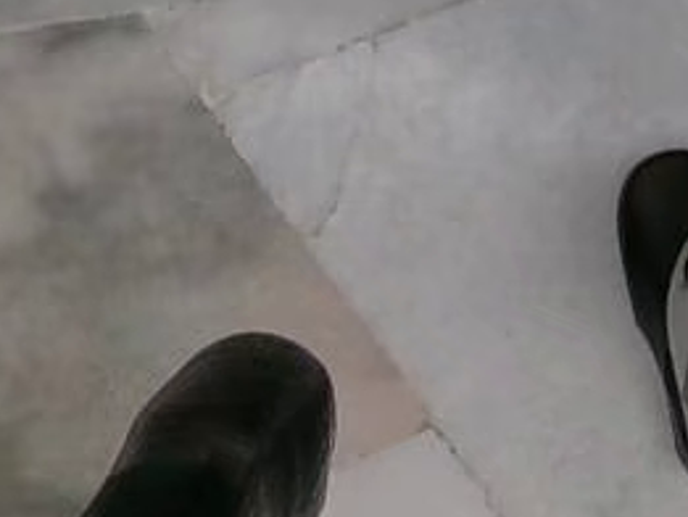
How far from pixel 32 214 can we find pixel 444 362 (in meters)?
0.262

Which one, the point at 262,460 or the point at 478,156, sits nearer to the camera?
the point at 262,460

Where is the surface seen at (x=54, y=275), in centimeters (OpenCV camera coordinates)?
(-17.2, 1.2, 67.9)

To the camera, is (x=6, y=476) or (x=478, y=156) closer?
(x=478, y=156)

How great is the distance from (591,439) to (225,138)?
277 mm

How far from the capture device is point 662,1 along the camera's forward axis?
0.584 m

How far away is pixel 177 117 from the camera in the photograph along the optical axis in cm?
65.1

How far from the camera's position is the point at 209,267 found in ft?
2.151

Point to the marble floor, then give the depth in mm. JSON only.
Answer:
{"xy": [9, 220], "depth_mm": 682}

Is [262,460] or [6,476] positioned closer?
[262,460]

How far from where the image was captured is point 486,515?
0.630 metres

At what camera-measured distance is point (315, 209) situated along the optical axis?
2.093 ft

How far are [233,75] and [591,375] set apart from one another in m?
0.270

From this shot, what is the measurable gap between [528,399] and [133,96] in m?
0.290

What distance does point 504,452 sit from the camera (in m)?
0.625

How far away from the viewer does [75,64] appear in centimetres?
66.3

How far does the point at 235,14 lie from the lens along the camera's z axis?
2.092 ft

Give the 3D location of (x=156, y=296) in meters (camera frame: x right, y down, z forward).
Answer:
(-0.110, 0.024, 0.665)
